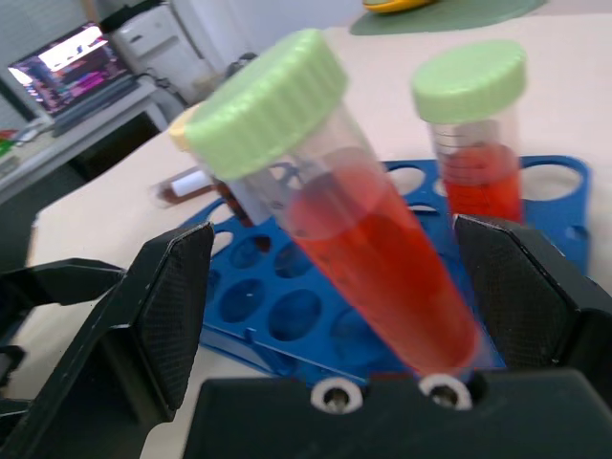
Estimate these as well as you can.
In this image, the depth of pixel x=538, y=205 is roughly 16.1 cm.
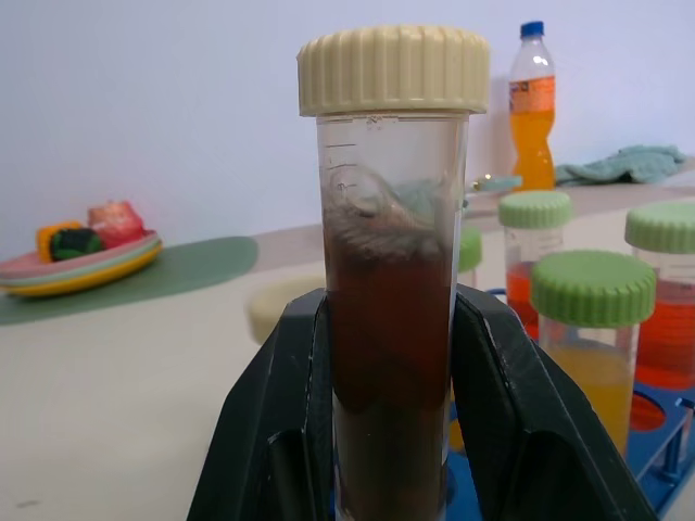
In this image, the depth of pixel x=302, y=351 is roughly 7.0 cm.
